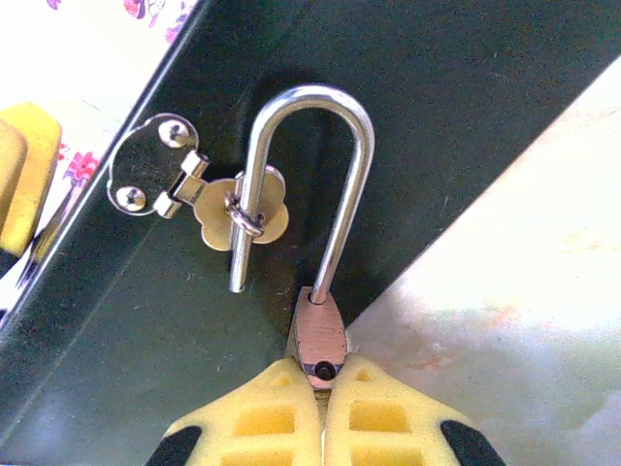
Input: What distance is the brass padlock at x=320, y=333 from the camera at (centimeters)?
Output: 9.4
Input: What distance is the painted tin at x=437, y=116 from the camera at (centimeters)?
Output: 9.0
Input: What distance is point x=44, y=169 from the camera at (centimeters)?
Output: 15.1
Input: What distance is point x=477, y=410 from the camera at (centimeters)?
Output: 8.5
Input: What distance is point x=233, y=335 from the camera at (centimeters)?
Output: 11.0
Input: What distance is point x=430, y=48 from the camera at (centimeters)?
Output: 8.2
